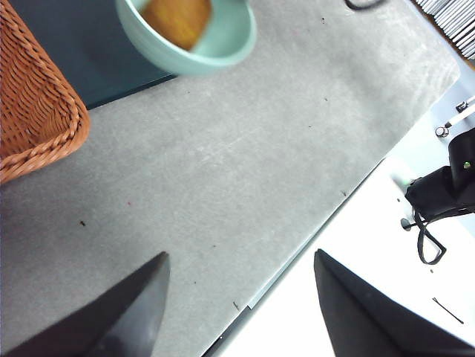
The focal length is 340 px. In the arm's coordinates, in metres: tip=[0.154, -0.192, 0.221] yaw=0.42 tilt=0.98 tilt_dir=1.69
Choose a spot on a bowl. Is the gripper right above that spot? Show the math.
Bowl: at (226, 41)
Where the gripper would land: (147, 334)
Error right in the picture ≈ 0.034 m
Error up in the picture ≈ 0.302 m
Picture right, in the arm's axes = (cos(yaw), sin(yaw)) = (cos(0.42), sin(0.42)) = (0.913, 0.408)
Picture up, in the arm's axes = (-sin(yaw), cos(yaw)) = (-0.408, 0.913)
Move = error right * picture right + error up * picture up = 0.034 * (0.913, 0.408) + 0.302 * (-0.408, 0.913) = (-0.092, 0.290) m
Target = tip + move = (0.154, -0.192) + (-0.092, 0.290) = (0.062, 0.098) m
Distance to move = sqrt((-0.092)^2 + 0.290^2) = 0.304 m
Lined up (within 0.02 m)? 0.304 >= 0.02, so no
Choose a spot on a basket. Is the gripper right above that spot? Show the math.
Basket: at (43, 114)
Where the gripper would land: (147, 334)
Error right in the picture ≈ -0.116 m
Error up in the picture ≈ 0.157 m
Picture right, in the arm's axes = (cos(yaw), sin(yaw)) = (cos(0.42), sin(0.42)) = (0.913, 0.408)
Picture up, in the arm's axes = (-sin(yaw), cos(yaw)) = (-0.408, 0.913)
Move = error right * picture right + error up * picture up = -0.116 * (0.913, 0.408) + 0.157 * (-0.408, 0.913) = (-0.170, 0.096) m
Target = tip + move = (0.154, -0.192) + (-0.170, 0.096) = (-0.016, -0.096) m
Distance to move = sqrt((-0.170)^2 + 0.096^2) = 0.195 m
Lined up (within 0.02 m)? 0.195 >= 0.02, so no
